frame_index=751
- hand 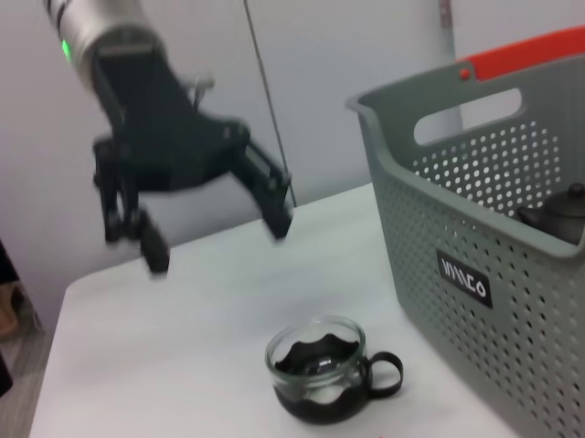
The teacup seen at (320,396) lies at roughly 38.3 centimeters from the camera.
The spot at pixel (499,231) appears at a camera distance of 27.7 centimeters.
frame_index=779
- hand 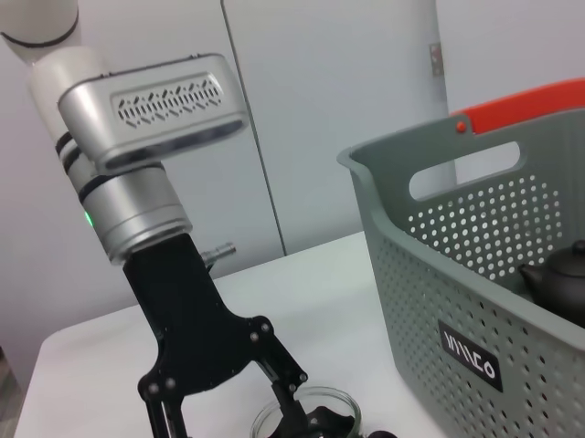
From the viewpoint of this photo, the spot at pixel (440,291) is 31.9 centimeters away.
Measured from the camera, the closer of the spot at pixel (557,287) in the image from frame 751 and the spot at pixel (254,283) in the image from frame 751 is the spot at pixel (557,287) in the image from frame 751.
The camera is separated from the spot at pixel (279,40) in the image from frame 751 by 73.0 centimeters.
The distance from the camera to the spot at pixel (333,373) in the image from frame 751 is 38.1 centimeters.
